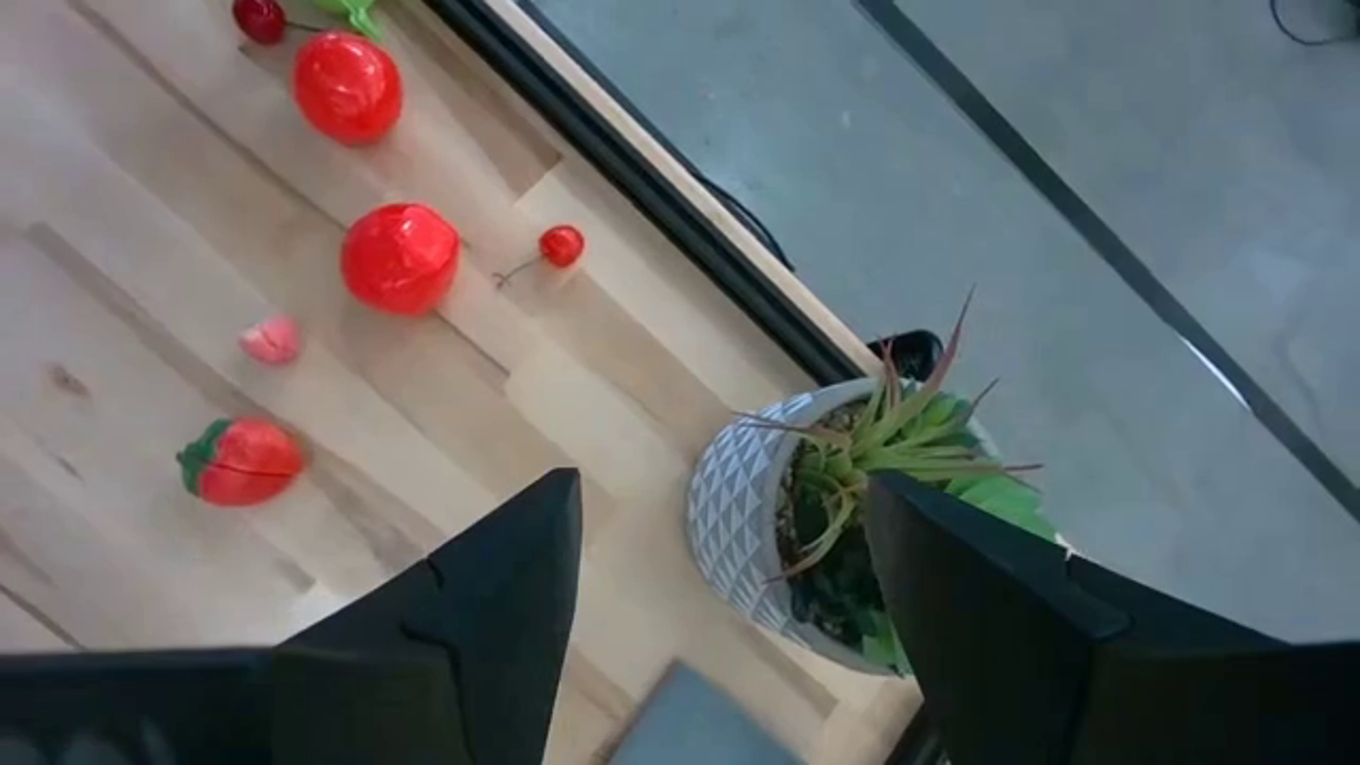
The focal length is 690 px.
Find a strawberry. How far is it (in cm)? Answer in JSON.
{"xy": [243, 460], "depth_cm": 31.8}
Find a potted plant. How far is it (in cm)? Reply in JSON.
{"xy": [791, 460], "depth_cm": 29.9}
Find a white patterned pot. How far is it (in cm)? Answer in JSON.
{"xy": [744, 464], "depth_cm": 32.9}
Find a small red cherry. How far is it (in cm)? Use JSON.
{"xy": [559, 243], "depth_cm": 39.3}
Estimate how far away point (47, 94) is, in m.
0.350
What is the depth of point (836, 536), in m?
0.269
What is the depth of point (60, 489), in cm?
32.9
